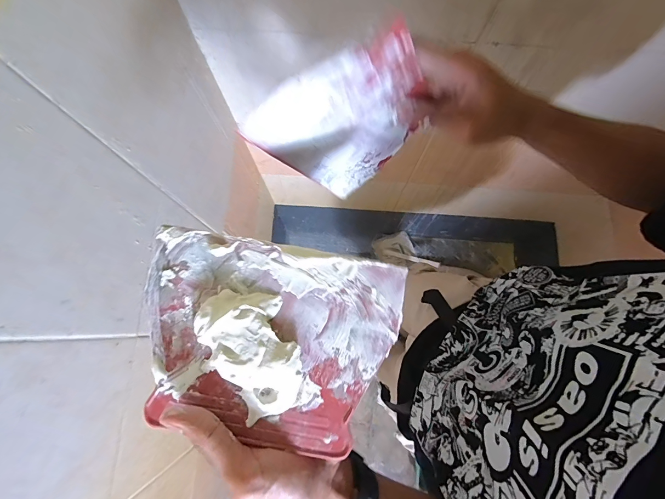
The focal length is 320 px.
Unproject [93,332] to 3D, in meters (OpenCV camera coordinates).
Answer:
(-0.246, 0.085, 0.335)

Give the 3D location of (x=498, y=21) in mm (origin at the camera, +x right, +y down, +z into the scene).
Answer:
(251, -344, 489)

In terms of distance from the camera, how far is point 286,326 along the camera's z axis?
0.724 ft

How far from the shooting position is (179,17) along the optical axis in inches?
18.99

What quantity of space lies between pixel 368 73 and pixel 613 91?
625 millimetres

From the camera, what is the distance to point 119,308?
1.218 ft

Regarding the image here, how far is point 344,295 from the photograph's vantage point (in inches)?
8.75

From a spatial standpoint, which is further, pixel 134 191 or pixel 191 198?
pixel 191 198

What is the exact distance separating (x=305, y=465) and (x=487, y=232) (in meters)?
1.44

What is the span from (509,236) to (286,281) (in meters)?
1.49

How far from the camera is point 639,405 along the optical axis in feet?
0.63

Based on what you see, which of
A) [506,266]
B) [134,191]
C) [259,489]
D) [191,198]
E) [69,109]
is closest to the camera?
[259,489]

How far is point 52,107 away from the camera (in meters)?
0.28

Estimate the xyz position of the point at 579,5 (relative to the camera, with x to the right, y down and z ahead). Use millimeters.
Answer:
(348, -343, 456)

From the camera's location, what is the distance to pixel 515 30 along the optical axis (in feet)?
1.62

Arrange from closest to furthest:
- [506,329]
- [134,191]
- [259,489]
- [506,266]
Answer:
[259,489]
[506,329]
[134,191]
[506,266]

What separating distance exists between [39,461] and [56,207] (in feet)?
0.72

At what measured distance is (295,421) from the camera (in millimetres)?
213

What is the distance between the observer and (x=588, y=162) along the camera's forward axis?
34.2 cm

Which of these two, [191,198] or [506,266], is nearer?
[191,198]

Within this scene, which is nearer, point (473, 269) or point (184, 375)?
point (184, 375)

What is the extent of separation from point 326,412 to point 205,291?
115mm

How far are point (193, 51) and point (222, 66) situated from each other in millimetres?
65
